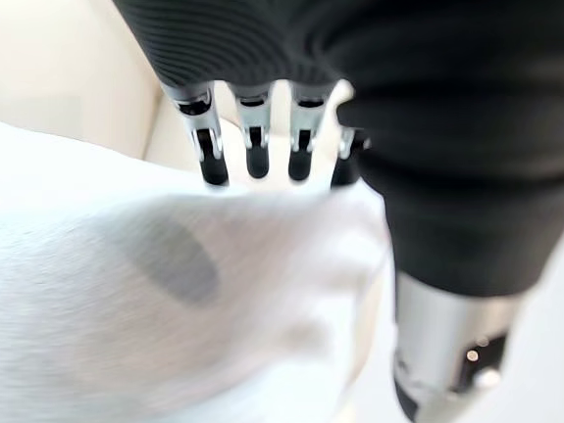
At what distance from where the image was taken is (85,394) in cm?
11.6

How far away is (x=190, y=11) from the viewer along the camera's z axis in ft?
0.216

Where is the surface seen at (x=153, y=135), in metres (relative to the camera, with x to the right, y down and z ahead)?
(-0.221, -0.131, 0.556)

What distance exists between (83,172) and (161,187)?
0.044 m

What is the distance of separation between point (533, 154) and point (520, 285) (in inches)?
1.12

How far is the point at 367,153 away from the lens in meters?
0.064

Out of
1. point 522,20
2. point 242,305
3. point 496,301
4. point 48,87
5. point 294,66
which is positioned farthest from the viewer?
point 48,87

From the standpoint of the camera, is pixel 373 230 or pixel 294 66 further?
pixel 373 230

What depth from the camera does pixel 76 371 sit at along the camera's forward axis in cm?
11.9

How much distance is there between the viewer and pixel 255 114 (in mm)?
150

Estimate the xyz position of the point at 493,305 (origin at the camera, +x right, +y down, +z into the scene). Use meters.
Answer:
(0.043, 0.019, 0.059)

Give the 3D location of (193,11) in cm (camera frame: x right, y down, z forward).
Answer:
(-1.8, -4.1, 6.6)

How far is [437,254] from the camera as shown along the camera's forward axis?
5.9 centimetres

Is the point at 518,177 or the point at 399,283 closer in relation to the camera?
the point at 518,177

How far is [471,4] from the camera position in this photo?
1.57 inches

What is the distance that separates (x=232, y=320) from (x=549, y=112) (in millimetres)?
118

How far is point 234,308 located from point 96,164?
110 millimetres

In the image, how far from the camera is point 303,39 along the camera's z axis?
0.212 feet

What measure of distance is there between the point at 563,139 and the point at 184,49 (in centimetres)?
8.3

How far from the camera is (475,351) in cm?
6.6

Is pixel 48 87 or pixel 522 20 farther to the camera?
pixel 48 87

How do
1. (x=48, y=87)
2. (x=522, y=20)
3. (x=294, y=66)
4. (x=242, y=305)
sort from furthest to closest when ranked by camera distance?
(x=48, y=87)
(x=242, y=305)
(x=294, y=66)
(x=522, y=20)

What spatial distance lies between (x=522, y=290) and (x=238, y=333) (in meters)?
0.099
